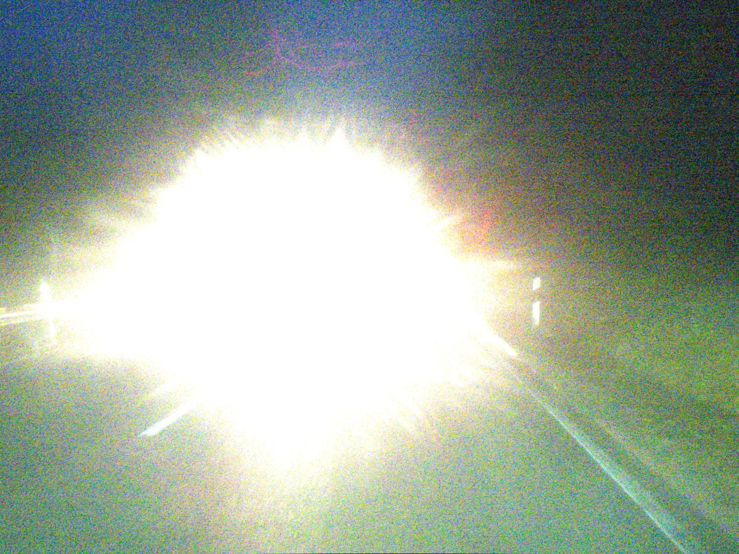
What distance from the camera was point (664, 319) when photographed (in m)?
22.6

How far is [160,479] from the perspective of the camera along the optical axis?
10.5 meters

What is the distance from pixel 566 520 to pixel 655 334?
42.1ft

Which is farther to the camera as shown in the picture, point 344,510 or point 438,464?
point 438,464

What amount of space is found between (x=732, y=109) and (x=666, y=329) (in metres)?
7.86

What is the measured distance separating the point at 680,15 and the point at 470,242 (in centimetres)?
752

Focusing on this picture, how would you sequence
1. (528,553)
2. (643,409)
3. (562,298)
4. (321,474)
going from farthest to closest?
(562,298)
(643,409)
(321,474)
(528,553)

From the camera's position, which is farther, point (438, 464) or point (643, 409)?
point (643, 409)

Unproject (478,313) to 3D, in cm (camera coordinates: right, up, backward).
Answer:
(232, -78, -3360)

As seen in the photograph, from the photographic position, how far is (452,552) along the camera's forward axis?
7.88 m

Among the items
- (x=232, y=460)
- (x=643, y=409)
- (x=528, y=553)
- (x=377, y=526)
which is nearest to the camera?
(x=528, y=553)

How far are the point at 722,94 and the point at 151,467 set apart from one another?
2084 cm

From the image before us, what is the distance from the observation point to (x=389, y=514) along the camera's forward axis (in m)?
9.01

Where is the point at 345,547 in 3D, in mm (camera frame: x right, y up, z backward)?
(-124, -1375, -8108)

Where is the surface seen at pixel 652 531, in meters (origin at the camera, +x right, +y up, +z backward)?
(1.54, -1.37, -8.59)

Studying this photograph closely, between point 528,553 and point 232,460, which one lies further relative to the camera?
point 232,460

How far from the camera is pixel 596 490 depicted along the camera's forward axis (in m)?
10.1

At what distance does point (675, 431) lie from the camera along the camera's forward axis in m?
11.9

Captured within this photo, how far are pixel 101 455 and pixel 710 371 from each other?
25.5ft

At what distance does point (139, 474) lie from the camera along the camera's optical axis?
10.8m

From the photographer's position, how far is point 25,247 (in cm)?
2963

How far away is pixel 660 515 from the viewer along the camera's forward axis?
9.10m

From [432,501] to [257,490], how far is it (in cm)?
112
